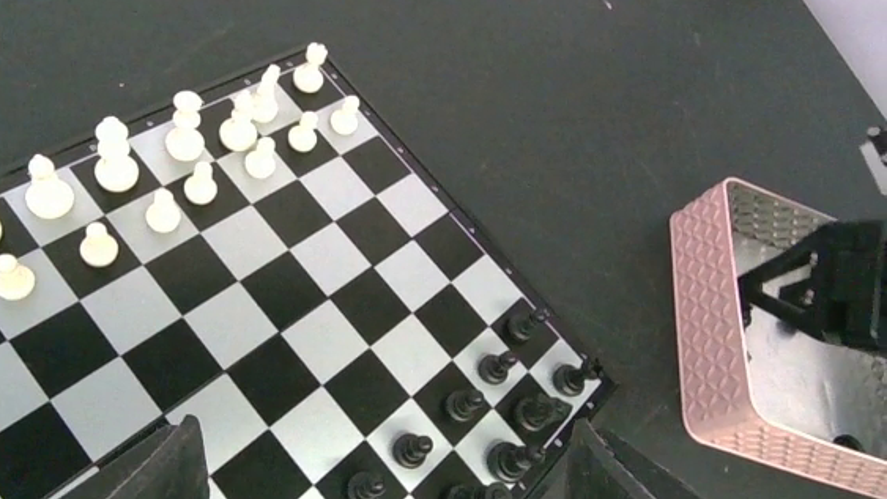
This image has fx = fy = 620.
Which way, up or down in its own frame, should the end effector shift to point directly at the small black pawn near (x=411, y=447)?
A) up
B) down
B) down
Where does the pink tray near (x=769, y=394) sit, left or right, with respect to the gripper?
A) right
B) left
A) right
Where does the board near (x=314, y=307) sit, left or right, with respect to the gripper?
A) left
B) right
A) left
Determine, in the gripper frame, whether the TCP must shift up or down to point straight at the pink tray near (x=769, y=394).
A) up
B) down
B) down
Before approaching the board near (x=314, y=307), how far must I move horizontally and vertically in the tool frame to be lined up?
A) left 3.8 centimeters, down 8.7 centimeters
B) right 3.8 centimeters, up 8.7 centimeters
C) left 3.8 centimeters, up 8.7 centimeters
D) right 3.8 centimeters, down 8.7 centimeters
A) left 3.8 centimeters, down 8.7 centimeters
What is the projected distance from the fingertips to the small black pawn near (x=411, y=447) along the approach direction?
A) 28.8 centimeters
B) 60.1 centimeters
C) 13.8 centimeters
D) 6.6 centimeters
C) 13.8 centimeters
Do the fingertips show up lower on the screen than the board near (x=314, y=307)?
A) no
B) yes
B) yes
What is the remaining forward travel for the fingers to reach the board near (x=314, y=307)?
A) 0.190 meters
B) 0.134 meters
A) 0.190 meters
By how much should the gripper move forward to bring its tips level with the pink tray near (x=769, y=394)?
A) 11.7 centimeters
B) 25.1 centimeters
B) 25.1 centimeters
